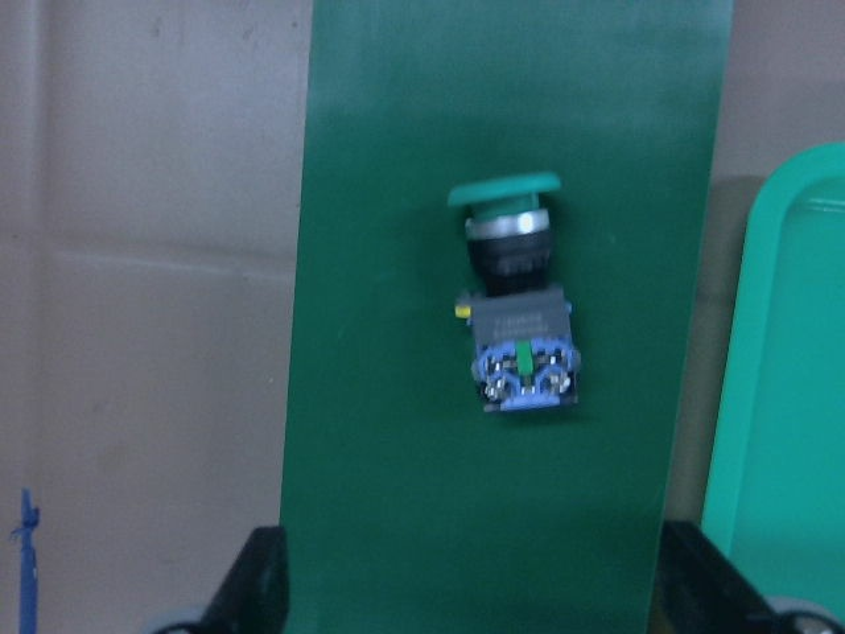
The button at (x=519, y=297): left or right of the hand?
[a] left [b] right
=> [b] right
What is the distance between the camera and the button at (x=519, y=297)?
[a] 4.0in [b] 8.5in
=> [b] 8.5in
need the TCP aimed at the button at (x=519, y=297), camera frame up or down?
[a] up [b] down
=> [a] up
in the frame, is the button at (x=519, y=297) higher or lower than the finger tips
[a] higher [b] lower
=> [a] higher
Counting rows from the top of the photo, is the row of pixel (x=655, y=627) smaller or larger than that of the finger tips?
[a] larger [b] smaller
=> [a] larger
